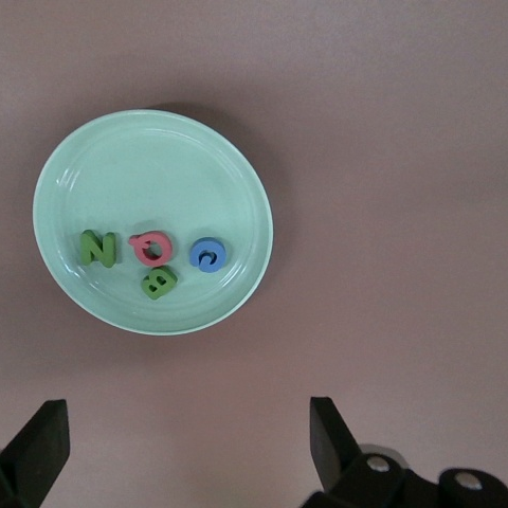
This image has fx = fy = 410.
Find the distance between the green plate and the camera.
33.8 cm.
the green plate how wide
19.6 cm.
